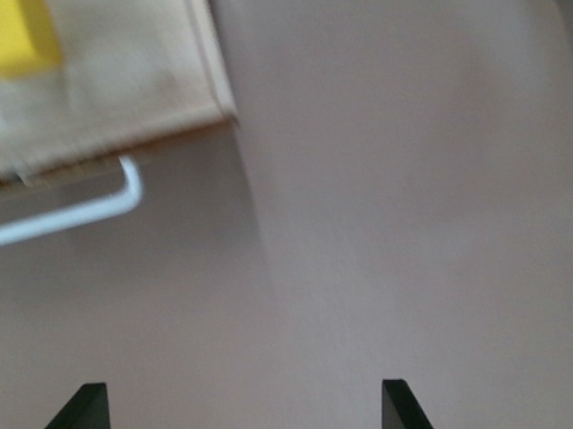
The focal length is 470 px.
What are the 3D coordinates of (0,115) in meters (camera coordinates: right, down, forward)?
(-0.209, -0.073, 0.333)

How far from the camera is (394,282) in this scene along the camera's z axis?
47.2 centimetres

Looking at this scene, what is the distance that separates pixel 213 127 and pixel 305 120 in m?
0.139

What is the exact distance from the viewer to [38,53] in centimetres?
29.0

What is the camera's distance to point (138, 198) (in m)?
0.453

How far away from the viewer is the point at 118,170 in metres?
0.453

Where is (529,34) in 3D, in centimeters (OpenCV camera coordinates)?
(23.9, -17.8, 46.1)

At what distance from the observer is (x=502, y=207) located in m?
0.472

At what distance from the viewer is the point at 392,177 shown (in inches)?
18.30

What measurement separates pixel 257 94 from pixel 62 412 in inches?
14.66

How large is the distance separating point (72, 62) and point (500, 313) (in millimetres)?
455

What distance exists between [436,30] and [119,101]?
0.310m

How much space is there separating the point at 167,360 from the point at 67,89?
277 millimetres

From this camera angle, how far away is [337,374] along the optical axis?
47.6cm

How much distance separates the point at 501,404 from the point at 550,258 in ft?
0.529

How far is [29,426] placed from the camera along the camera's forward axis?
18.31 inches

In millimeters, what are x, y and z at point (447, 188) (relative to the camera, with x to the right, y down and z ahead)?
(161, -26, 468)

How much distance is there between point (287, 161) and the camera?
1.507ft
